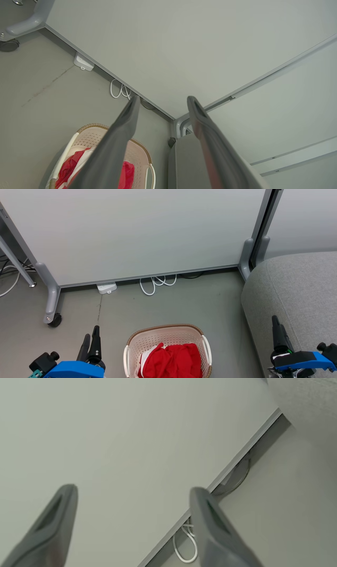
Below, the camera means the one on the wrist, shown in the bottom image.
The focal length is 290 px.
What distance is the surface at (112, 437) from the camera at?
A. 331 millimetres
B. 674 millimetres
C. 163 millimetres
B.
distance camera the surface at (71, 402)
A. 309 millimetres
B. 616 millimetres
B.
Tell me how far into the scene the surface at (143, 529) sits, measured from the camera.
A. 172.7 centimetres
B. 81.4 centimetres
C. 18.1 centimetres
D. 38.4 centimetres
B.
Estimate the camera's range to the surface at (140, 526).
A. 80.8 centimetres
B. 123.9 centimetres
A.
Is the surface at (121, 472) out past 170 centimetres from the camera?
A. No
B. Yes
A.
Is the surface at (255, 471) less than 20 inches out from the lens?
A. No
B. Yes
A.
